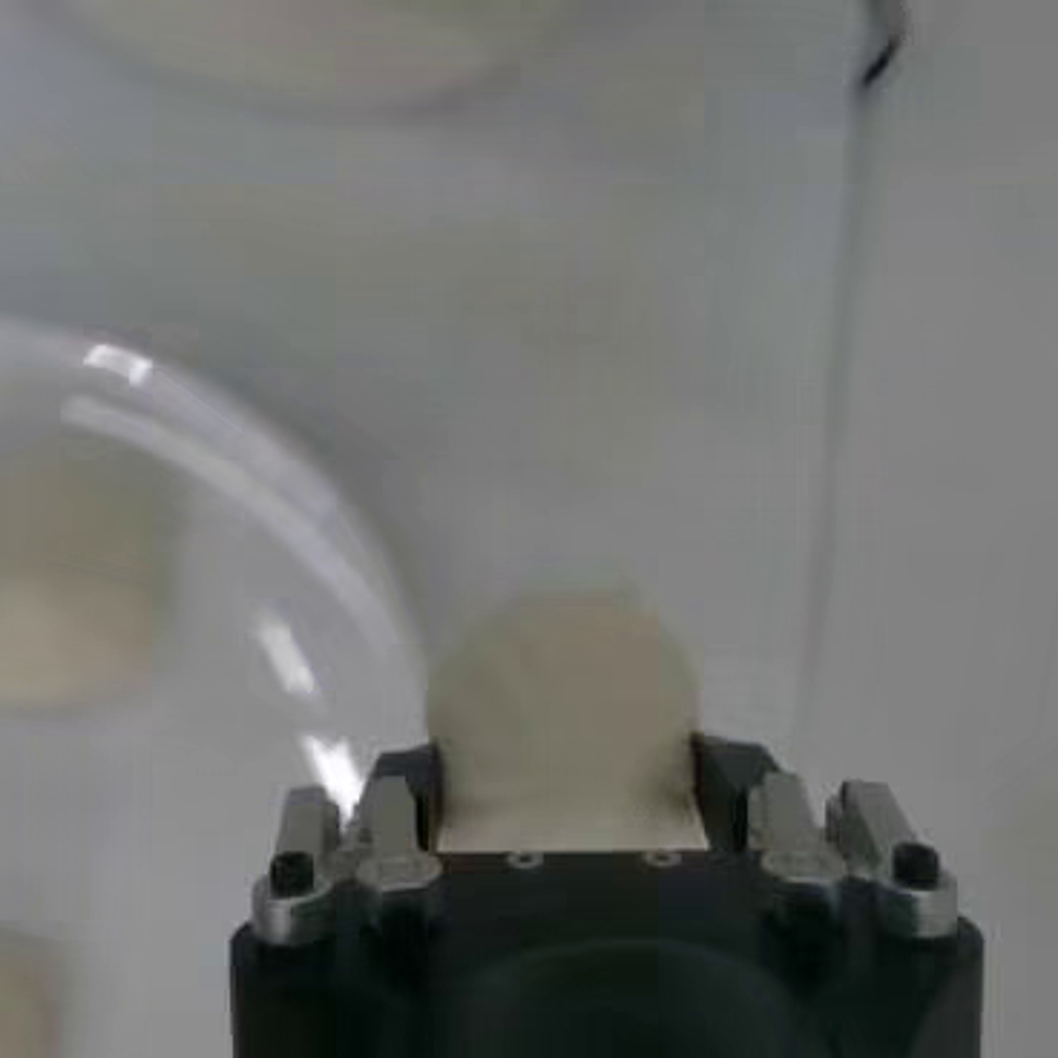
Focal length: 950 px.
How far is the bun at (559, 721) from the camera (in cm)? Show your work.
Real size ≈ 6.3 cm
Edges: (429, 726), (697, 716)
Apparent size = √((697 - 429)² + (726 - 716)²) = 268 px
Depth = focal length · real size / apparent size = 950 · 6.3 / 268 = 22.3 cm
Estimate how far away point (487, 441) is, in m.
0.364
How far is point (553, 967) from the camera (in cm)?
13.5
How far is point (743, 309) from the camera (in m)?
0.410
